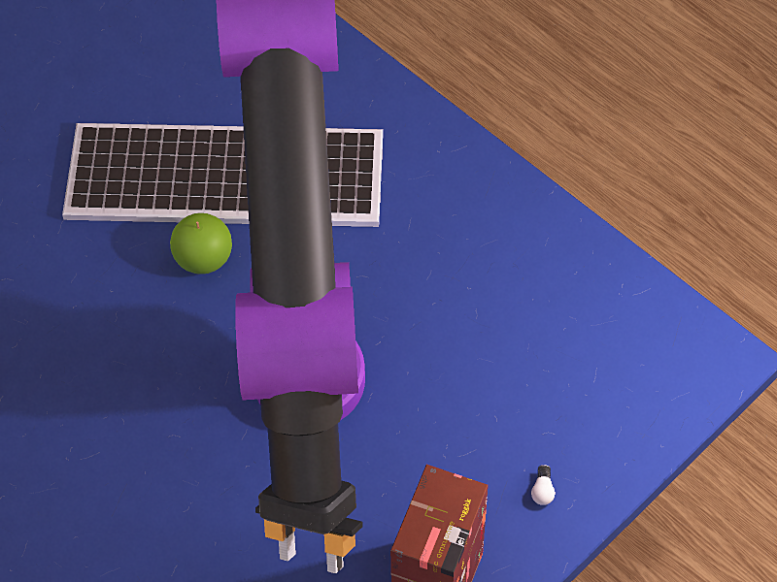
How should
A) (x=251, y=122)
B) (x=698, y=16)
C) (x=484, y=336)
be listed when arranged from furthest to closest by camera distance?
(x=698, y=16) → (x=484, y=336) → (x=251, y=122)

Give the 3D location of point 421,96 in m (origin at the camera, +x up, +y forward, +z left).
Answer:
(0.230, 2.197, -0.039)

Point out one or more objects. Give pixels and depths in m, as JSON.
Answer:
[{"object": "bulb", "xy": [543, 486], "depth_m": 1.898}]

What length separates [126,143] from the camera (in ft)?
7.035

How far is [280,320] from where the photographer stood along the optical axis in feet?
5.063

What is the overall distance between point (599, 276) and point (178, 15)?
0.623m

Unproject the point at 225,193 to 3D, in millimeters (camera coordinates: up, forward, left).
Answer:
(111, 2105, 184)

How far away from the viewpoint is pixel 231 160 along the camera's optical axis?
212.9 centimetres

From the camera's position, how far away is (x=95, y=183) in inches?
83.23

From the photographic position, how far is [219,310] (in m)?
2.042

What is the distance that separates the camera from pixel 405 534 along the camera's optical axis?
1.722m

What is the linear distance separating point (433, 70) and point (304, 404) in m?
1.668

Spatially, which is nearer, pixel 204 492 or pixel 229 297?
pixel 204 492

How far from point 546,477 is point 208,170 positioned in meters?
0.541

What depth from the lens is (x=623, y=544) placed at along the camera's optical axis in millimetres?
2692

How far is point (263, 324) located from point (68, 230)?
0.624 meters

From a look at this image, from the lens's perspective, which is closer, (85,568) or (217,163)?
(85,568)

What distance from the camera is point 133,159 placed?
6.994 ft
